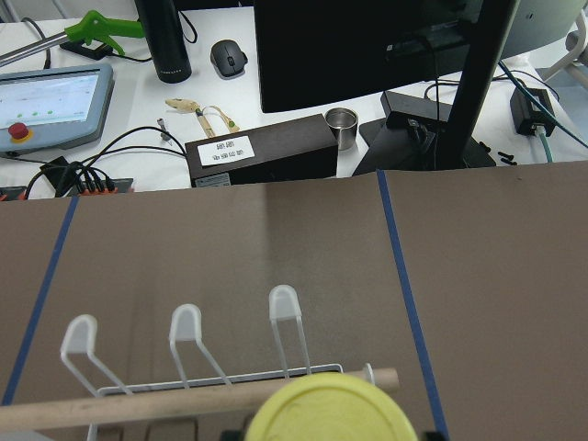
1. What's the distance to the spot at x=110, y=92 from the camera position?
33.9in.
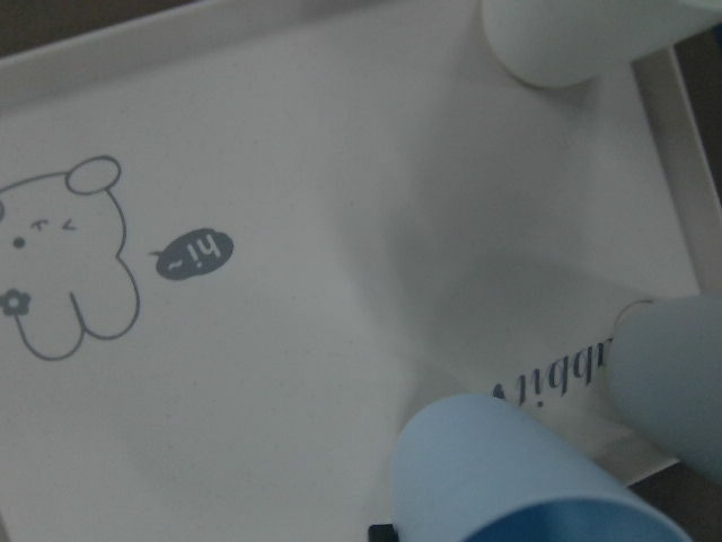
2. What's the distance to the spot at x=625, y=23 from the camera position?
5.7in.
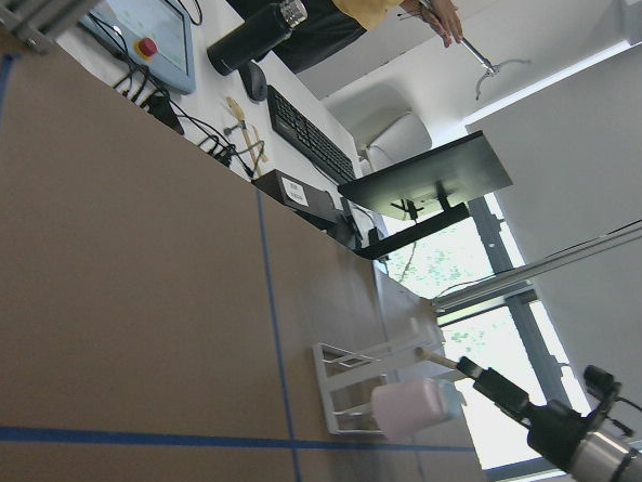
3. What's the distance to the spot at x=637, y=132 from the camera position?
93.4in.
